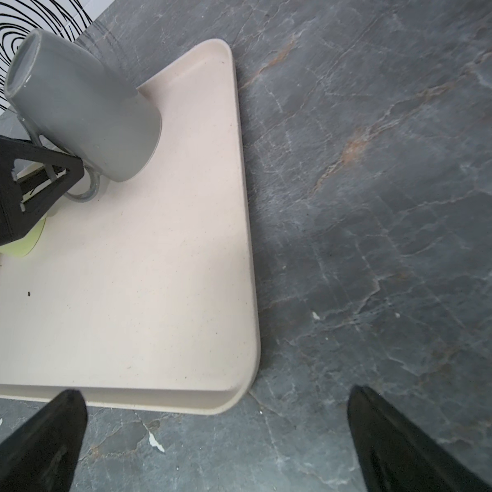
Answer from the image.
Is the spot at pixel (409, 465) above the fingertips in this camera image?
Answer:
Nope.
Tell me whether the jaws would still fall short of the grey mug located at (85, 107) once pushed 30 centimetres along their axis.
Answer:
Nope
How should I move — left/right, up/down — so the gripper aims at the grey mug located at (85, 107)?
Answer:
Just 10.4 centimetres left and 8.2 centimetres up.
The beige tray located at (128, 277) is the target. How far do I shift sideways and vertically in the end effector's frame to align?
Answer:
You'd move 7.6 centimetres left and 4.0 centimetres down.
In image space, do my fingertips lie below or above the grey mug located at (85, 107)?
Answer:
The fingertips appear below the grey mug located at (85, 107) in the photo.
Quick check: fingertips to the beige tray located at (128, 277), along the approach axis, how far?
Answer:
13.5 centimetres ahead.
